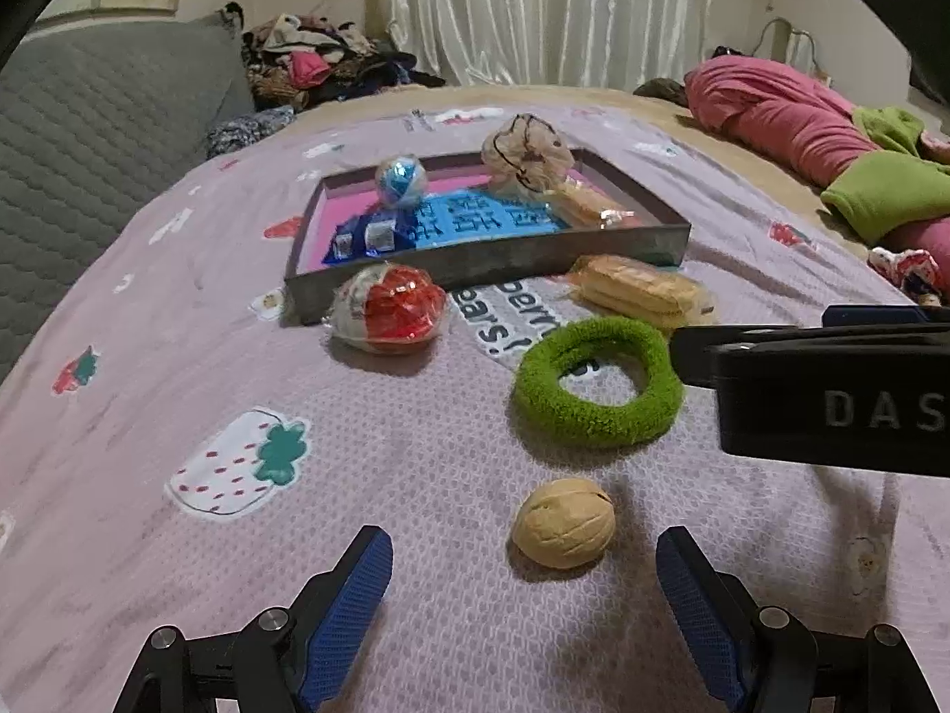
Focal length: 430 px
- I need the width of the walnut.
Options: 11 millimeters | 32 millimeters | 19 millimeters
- 32 millimeters
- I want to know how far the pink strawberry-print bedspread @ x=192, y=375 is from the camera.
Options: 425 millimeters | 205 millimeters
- 205 millimeters
